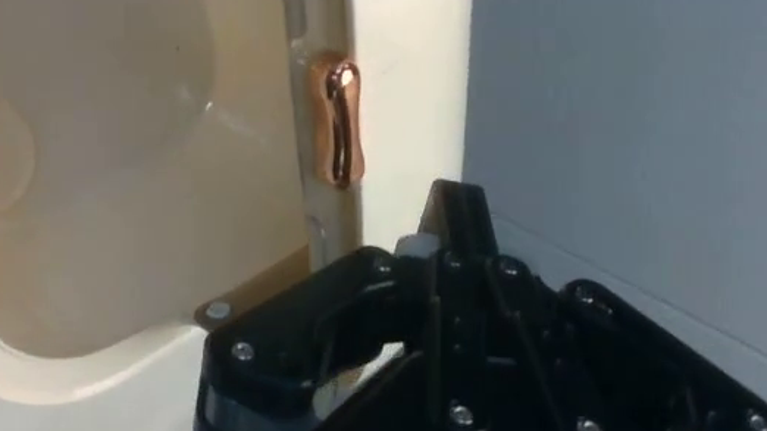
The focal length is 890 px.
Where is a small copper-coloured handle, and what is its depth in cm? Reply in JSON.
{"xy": [334, 72], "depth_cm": 26.4}
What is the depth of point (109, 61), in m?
0.511
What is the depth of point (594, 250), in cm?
115.8
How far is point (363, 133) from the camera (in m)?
0.282
